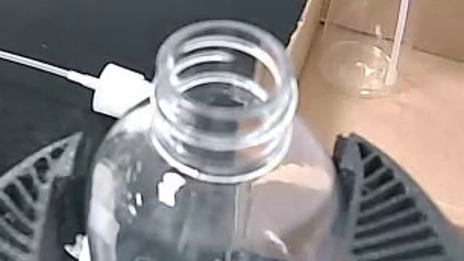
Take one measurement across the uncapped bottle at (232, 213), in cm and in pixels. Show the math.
True span ≈ 4.0 cm
Edges: (88, 213), (335, 213)
Apparent span = 335 − 88 = 247 px
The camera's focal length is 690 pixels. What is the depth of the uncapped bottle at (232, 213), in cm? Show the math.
Distance = focal length × true span ÷ apparent span = 690 × 4.0 ÷ 247 = 11.2 cm
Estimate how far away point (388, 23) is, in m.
0.317
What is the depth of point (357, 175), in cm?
11.4
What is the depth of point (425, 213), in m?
0.103
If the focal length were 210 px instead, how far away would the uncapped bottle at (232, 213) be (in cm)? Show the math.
Distance = focal length × true span ÷ apparent span = 210 × 4.0 ÷ 247 = 3.4 cm
